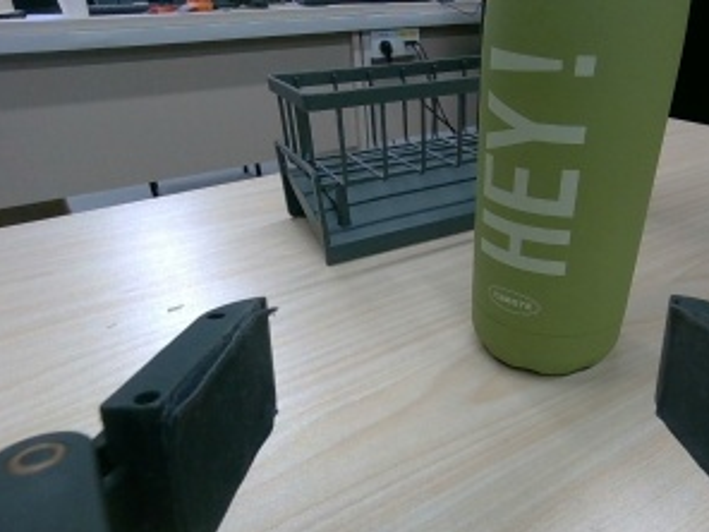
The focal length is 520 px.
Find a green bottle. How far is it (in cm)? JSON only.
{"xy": [580, 53], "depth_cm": 16.2}
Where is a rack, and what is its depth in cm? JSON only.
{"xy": [379, 178], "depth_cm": 39.0}
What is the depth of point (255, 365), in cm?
9.2
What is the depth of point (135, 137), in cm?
140.9
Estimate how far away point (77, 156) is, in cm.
136.5
